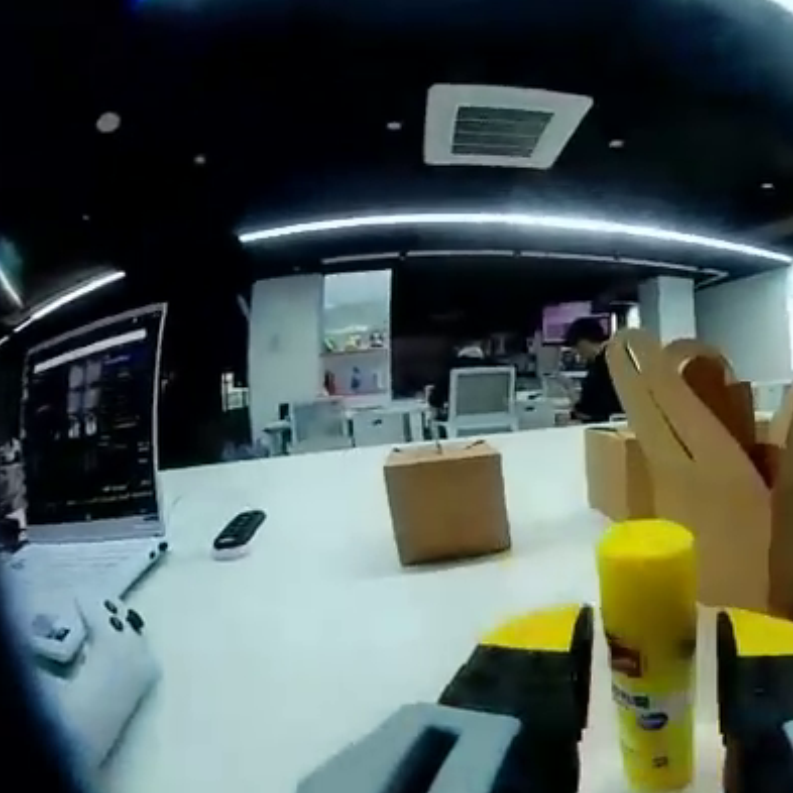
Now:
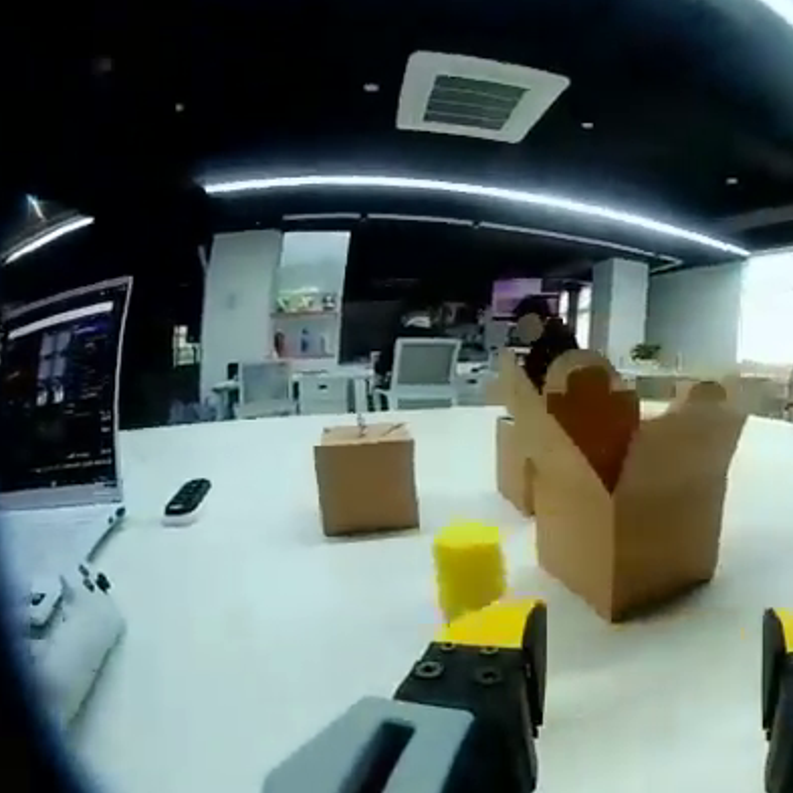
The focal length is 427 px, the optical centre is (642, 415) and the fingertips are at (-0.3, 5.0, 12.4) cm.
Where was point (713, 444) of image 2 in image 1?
out of view
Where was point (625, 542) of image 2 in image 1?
[780, 542]
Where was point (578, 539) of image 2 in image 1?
[724, 543]
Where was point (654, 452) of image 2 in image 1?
out of view
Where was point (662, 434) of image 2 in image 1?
out of view
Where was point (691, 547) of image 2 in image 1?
out of view
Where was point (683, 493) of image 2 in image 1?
out of view
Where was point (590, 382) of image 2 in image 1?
[705, 374]
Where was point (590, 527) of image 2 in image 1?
[741, 528]
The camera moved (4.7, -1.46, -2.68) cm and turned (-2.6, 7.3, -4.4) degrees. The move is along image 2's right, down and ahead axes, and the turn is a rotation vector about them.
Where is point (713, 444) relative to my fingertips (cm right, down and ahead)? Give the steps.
Same point in image 1: out of view, so can't triangulate
Depth by eye ≈ 25.5 cm
Right of the camera = (x - centre x) · depth / focal length = (713 - 642) · 25.5 / 427 = 4.2 cm
Down from the camera = (y - centre y) · depth / focal length = (444 - 415) · 25.5 / 427 = 1.7 cm
Offset = (right, down, depth) - fingertips = (4.2, 1.7, 25.5) - (-0.3, 5.0, 12.4) = (4.5, -3.3, 13.1) cm
Between the fingers? no
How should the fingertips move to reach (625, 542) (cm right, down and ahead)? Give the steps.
Same point in image 1: (780, 542)
Lens distortion: too large to triangulate
Depth by eye ≈ 23.0 cm
Right of the camera ≈ -0.9 cm
Down from the camera ≈ 7.1 cm
Offset = (right, down, depth) - fingertips = (-0.9, 7.1, 23.0) - (-0.3, 5.0, 12.4) = (-0.6, 2.1, 10.6) cm
Between the fingers? no
